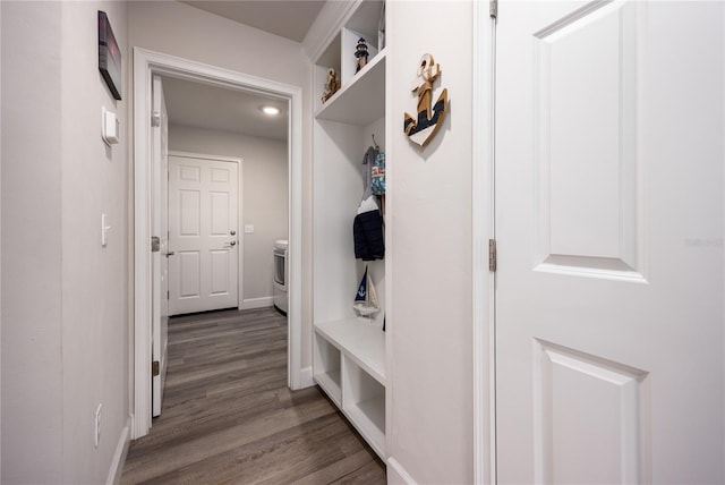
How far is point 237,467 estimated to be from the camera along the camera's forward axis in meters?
1.44

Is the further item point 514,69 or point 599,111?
point 514,69

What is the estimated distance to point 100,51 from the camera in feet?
3.60

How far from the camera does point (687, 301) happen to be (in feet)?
1.85

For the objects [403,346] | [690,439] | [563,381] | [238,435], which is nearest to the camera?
[690,439]

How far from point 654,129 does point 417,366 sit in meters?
0.96

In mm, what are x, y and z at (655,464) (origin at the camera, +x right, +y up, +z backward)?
(578, -437, -610)

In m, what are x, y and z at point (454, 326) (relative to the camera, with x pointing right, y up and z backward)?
(0.30, -0.28, -1.01)

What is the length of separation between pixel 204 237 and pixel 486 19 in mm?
4017

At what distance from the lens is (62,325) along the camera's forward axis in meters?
0.78

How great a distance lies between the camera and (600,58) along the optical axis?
66 cm

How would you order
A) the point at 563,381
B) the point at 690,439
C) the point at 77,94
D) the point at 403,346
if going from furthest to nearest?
the point at 403,346, the point at 77,94, the point at 563,381, the point at 690,439

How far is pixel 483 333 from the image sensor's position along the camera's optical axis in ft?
2.96

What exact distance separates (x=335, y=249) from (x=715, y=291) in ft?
6.13

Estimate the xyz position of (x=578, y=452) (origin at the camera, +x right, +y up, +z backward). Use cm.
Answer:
(50, -49, -71)

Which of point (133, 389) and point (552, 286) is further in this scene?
point (133, 389)

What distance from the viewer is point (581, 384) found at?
71 cm

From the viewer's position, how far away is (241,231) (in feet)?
14.0

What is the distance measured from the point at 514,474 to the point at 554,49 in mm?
1098

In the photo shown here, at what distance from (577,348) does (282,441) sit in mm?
1516

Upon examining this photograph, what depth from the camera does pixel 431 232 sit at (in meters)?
1.10

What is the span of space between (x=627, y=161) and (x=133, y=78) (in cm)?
216

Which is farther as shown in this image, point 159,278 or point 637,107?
point 159,278
